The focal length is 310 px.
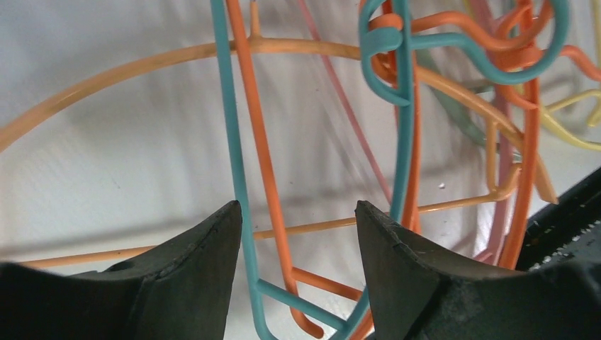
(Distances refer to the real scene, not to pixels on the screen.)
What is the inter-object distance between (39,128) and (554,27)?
289mm

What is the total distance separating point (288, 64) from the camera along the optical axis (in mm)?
197

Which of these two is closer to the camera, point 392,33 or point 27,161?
point 392,33

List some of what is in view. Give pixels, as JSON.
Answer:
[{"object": "teal hanger", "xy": [237, 170]}, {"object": "orange hanger", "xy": [266, 170]}]

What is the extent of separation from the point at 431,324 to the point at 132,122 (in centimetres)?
18.5

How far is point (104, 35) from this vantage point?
172 millimetres

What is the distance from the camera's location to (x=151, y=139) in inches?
7.25

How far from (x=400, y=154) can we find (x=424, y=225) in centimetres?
9.6

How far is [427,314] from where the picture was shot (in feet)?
0.214

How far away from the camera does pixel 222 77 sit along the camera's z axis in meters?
0.158

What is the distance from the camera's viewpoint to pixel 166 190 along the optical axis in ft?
0.621

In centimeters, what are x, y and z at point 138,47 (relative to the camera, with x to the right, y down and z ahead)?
(-9.6, -7.2, 17.7)

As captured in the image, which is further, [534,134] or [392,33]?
[534,134]

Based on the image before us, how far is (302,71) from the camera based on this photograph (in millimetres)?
200

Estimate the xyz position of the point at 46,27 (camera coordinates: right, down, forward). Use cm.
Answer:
(-14.0, -7.9, 16.6)

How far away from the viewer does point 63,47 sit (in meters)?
0.168

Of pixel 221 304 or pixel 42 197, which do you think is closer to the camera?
pixel 221 304

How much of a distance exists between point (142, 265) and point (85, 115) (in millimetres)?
143
